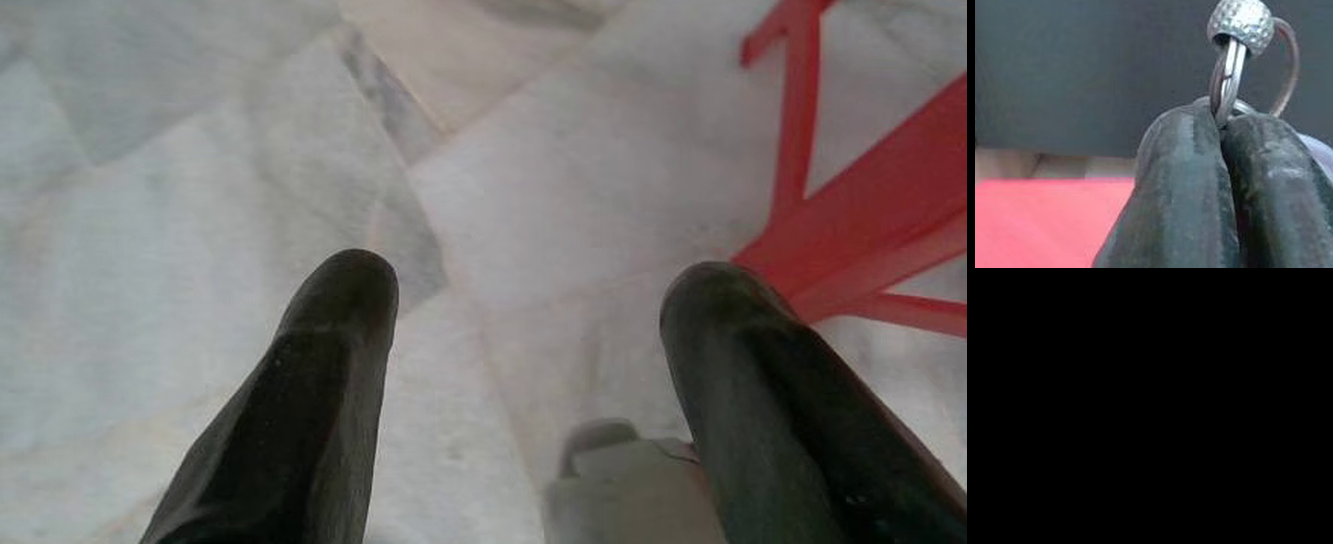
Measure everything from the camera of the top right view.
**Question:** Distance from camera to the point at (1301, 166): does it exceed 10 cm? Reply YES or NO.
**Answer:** NO

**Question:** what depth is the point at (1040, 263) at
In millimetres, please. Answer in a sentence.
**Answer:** The z-distance from the camera to the point at (1040, 263) is 383 mm.

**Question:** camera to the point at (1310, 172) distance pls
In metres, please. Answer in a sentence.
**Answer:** The depth of the point at (1310, 172) is 0.069 m.

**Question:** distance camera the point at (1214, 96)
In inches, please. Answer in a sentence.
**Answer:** The estimated depth of the point at (1214, 96) from the camera is 3.6 in.

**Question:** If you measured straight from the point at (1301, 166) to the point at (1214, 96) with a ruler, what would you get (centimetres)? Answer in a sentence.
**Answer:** The point at (1301, 166) and the point at (1214, 96) sit about 2.7 cm from each other.

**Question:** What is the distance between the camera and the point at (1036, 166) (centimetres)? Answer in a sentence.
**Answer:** Looking through the camera, the point at (1036, 166) is about 115.3 cm away.

